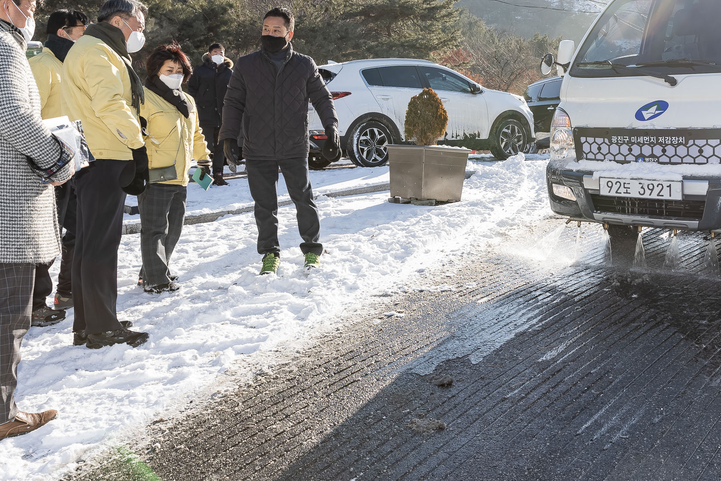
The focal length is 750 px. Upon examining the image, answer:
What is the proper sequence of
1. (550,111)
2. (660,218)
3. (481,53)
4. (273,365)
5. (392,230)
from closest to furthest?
1. (273,365)
2. (660,218)
3. (392,230)
4. (550,111)
5. (481,53)

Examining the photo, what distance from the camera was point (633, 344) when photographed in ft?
13.2

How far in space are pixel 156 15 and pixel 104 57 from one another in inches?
1063

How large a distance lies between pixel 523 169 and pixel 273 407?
8.55 meters

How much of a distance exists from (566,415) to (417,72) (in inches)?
378

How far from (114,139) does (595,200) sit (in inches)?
126

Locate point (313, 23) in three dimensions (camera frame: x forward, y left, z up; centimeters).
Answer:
(2891, 182, 852)

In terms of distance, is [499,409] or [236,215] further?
[236,215]

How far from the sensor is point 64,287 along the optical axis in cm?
518

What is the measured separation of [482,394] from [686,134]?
8.07 feet

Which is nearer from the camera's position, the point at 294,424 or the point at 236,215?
the point at 294,424

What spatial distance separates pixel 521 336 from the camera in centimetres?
427

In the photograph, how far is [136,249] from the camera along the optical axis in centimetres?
678

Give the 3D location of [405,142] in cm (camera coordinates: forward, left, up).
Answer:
(1059, -65, 141)

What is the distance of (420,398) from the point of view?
3.54 metres

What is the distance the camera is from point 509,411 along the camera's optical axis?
10.8 feet

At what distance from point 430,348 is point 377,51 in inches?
1031

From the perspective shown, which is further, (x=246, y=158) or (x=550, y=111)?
(x=550, y=111)

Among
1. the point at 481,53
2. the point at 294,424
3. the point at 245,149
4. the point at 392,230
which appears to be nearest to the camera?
the point at 294,424

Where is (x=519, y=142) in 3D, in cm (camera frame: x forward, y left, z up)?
(1349, -294, 181)

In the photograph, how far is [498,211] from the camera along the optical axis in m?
8.46

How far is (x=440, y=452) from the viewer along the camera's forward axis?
298 centimetres

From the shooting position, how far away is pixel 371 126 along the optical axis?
11911 mm
